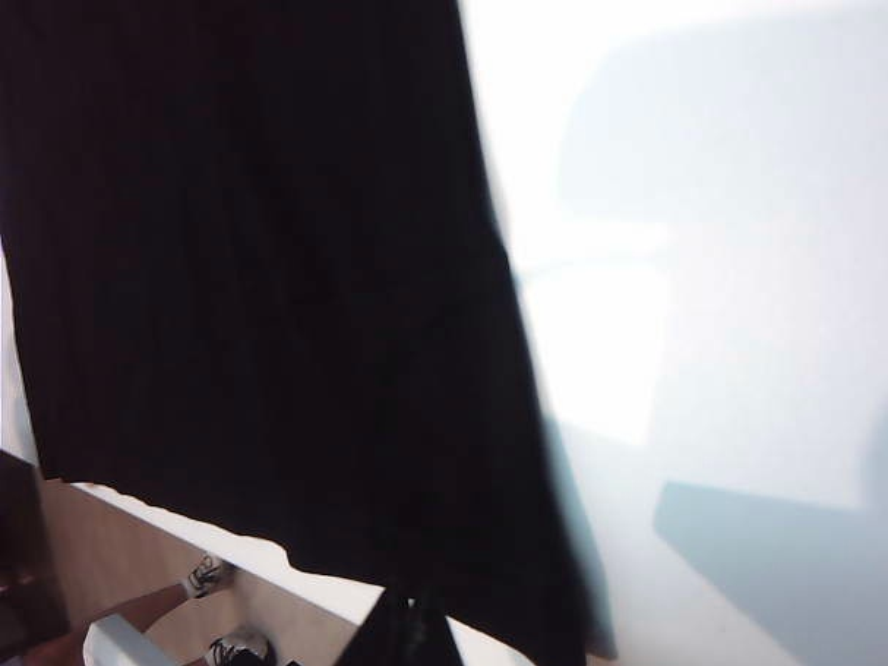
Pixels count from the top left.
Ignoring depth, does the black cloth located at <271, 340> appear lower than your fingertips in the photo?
no
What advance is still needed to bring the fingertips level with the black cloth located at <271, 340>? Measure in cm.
11.8
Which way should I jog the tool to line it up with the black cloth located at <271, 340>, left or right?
left
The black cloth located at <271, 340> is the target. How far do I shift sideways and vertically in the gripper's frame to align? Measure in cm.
left 5.8, then down 2.6
